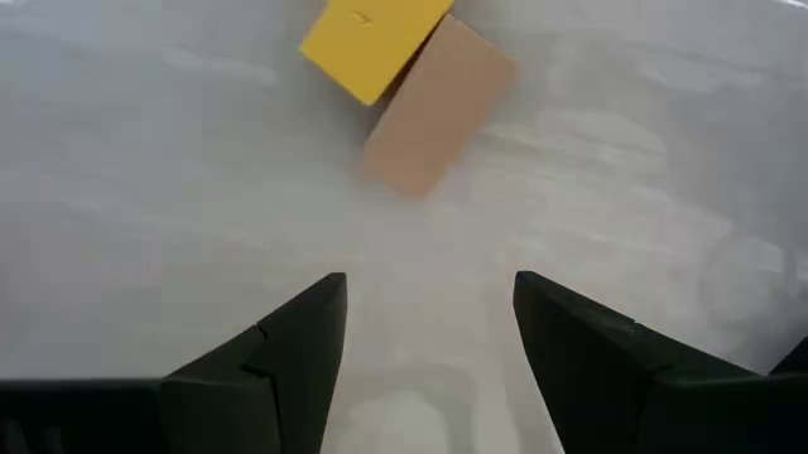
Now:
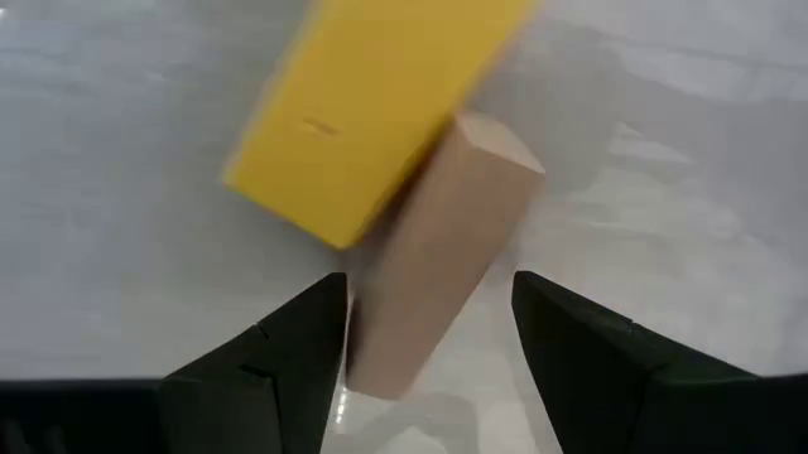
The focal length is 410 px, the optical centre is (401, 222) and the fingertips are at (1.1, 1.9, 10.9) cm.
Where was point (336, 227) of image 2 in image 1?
[367, 88]
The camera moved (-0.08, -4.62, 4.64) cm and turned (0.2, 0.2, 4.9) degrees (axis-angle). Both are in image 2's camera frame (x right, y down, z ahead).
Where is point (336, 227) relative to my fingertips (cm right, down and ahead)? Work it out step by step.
In image 1: (367, 88)
Lens distortion: small
Corrected for the turn = (367, 88) rotated by (-0.2, -0.2, -4.9) degrees = (354, 93)
Disparity in y = 93 − 227 = -134 px
Pixels from centre = 93 − 222 = -129 px
Depth = (focal length × move down − pixels from centre × move ahead) / disparity = (410 × (-4.62) − (-129) × 4.64) / (-134) = (-1894.2 − (-598.56)) / (-134) = -1295.64 / (-134) = 9.7 cm
Right of the camera = (x − centre x) × depth / focal length = (336 − 401) × 9.7 / 410 = -1.5 cm
Down from the camera = (y − centre y) × depth / focal length = (227 − 222) × 9.7 / 410 = 0.1 cm
Offset = (right, down, depth) − fingertips = (-1.5, 0.1, 9.7) − (1.1, 1.9, 10.9) = (-2.6, -1.8, -1.2) cm
Between the fingers? no
